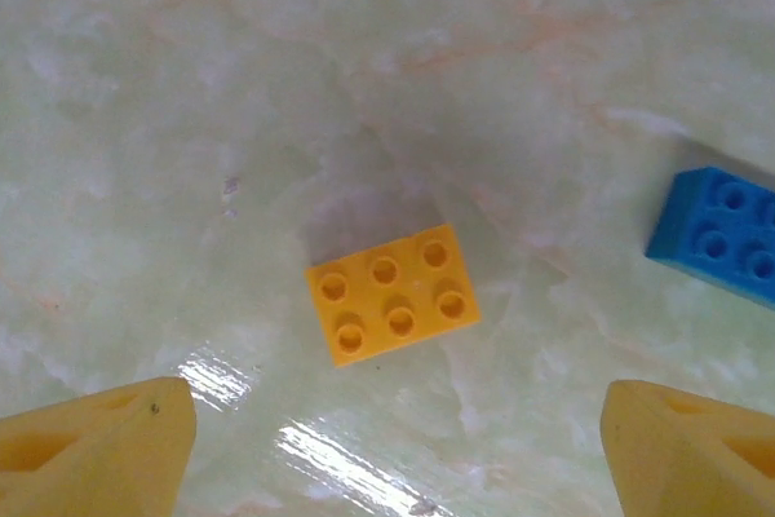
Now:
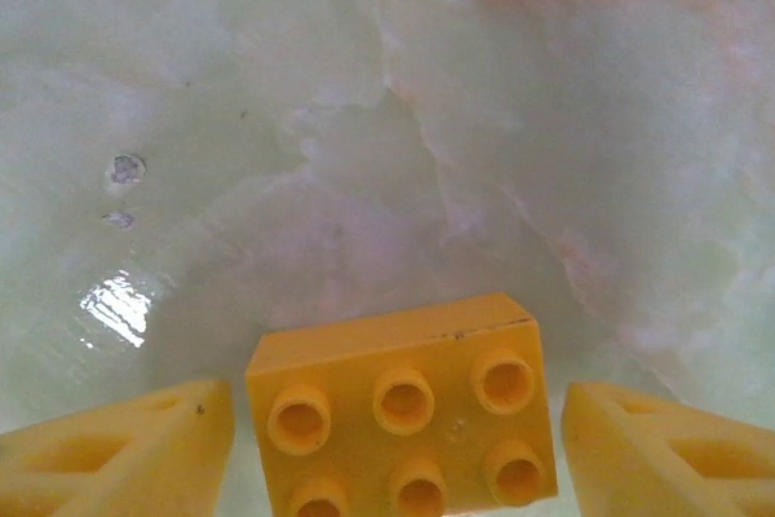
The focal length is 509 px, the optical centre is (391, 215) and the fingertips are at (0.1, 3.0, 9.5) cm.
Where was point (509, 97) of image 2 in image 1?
[428, 116]
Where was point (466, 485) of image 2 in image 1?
[427, 315]
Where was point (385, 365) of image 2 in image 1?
[374, 256]
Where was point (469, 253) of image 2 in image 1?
[420, 205]
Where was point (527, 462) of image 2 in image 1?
[457, 297]
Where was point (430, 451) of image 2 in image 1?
[404, 298]
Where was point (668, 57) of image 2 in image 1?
[514, 79]
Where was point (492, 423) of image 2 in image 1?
[434, 278]
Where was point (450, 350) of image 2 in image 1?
[405, 243]
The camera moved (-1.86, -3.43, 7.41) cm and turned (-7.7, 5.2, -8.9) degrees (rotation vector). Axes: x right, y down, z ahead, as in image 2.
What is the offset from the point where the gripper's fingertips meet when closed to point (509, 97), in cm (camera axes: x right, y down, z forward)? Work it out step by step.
Same point in image 1: (428, 116)
Lens distortion: small
With the camera's turn undone = (428, 116) rotated by (7.7, -5.2, 8.9) degrees = (403, 47)
Parallax in x = 403 - 509 = -106 px
Pixels from centre = 403 - 391 = 12 px
Depth = (focal length · move right - pixels from centre · move ahead) / parallax = (509 · (-1.86) - 12 · 7.41) / (-106) = (-946.74 - 88.92) / (-106) = -1035.66 / (-106) = 9.8 cm
Right of the camera = (x - centre x) · depth / focal length = (509 - 391) · 9.8 / 509 = 2.3 cm
Down from the camera = (y - centre y) · depth / focal length = (97 - 215) · 9.8 / 509 = -2.3 cm
Offset = (right, down, depth) - fingertips = (2.3, -2.3, 9.8) - (0.1, 3.0, 9.5) = (2.2, -5.3, 0.3) cm
Between the fingers? no
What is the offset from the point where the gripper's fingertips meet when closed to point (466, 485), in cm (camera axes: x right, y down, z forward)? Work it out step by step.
Same point in image 1: (427, 315)
Lens distortion: small
With the camera's turn undone = (427, 315) rotated by (7.7, -5.2, 8.9) degrees = (370, 246)
Parallax in y = 246 - 485 = -239 px
Pixels from centre = 246 - 215 = 31 px
Depth = (focal length · move down - pixels from centre · move ahead) / parallax = (509 · (-3.43) - 31 · 7.41) / (-239) = (-1745.87 - 229.71) / (-239) = -1975.58 / (-239) = 8.3 cm
Right of the camera = (x - centre x) · depth / focal length = (466 - 391) · 8.3 / 509 = 1.2 cm
Down from the camera = (y - centre y) · depth / focal length = (485 - 215) · 8.3 / 509 = 4.4 cm
Offset = (right, down, depth) - fingertips = (1.2, 4.4, 8.3) - (0.1, 3.0, 9.5) = (1.1, 1.4, -1.2) cm
Between the fingers? yes
